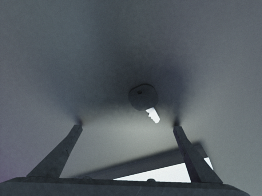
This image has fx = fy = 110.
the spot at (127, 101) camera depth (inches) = 4
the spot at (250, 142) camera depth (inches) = 5
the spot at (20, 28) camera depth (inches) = 3
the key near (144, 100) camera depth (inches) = 4
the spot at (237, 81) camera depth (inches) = 3
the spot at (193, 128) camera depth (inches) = 5
